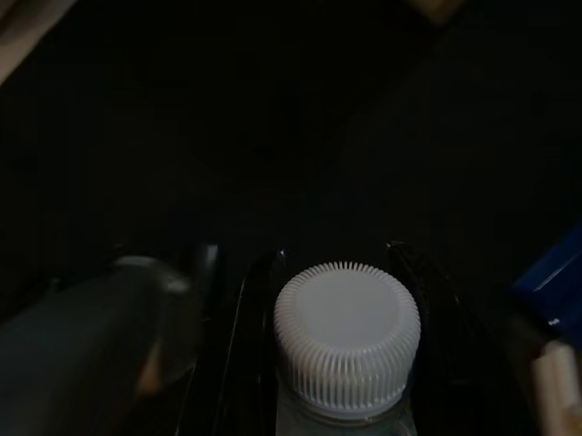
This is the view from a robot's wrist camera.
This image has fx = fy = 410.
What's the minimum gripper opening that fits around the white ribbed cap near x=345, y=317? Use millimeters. 24
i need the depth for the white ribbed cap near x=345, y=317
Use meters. 0.071
